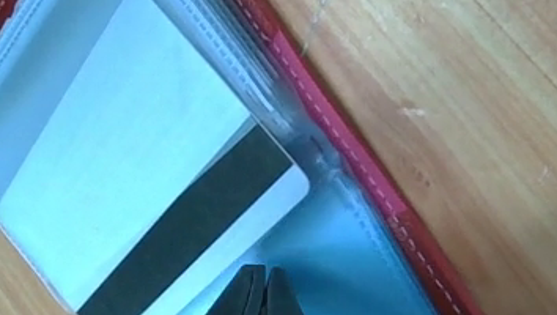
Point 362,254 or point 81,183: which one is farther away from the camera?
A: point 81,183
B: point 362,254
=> A: point 81,183
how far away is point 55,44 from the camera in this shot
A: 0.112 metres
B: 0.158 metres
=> B: 0.158 metres
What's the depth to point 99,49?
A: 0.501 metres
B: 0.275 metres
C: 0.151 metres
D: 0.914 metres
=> C: 0.151 metres
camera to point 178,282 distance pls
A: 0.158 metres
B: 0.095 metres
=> A: 0.158 metres
